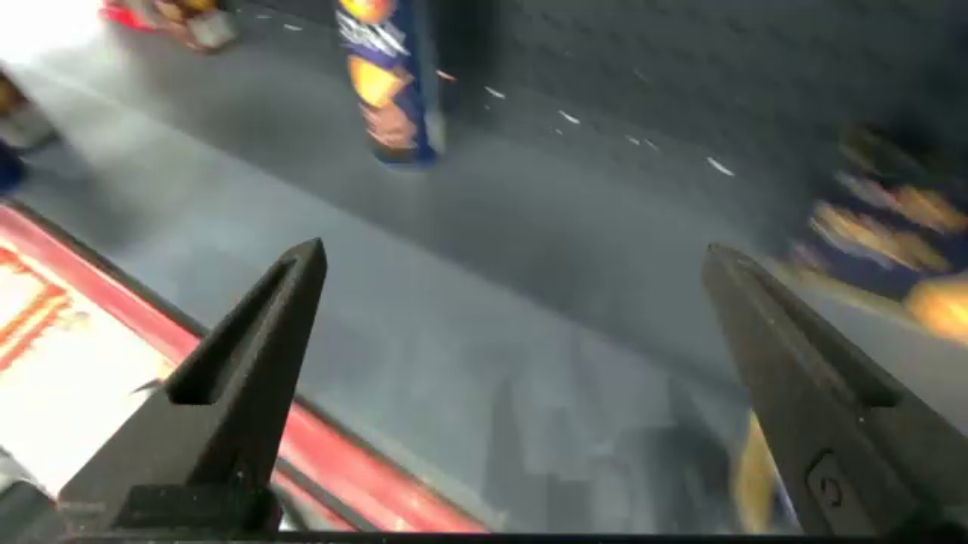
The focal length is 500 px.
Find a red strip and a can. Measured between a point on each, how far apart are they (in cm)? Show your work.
Red strip: pixel (390, 499), depth: about 28.5 cm
Can: pixel (384, 24), depth: about 32.6 cm
Gap in the image plane: about 29.7 cm
Depth gap = 32.6 - 28.5 = 4.1 cm
Total distance = sqrt(gap in the image plane^2 + depth gap^2) = sqrt(29.7^2 + 4.1^2) = 30.0 cm
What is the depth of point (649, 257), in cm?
36.2
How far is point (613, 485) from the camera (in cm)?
27.8
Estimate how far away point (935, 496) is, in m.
0.063
